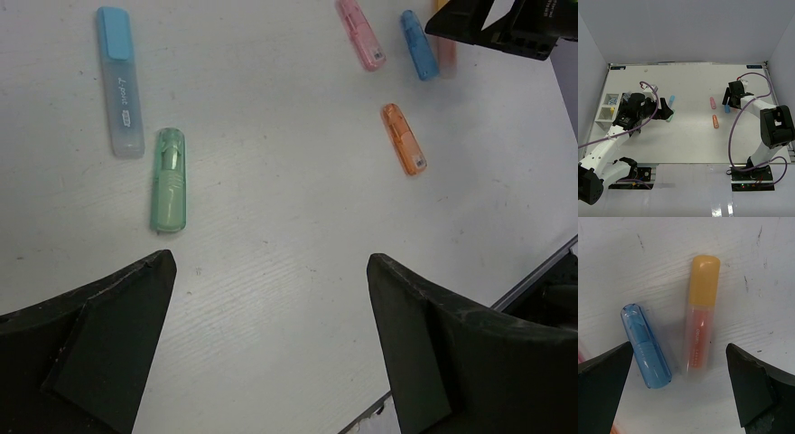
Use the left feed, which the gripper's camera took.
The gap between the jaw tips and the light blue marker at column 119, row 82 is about 213 mm.
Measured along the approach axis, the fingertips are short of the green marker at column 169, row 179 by 123 mm.
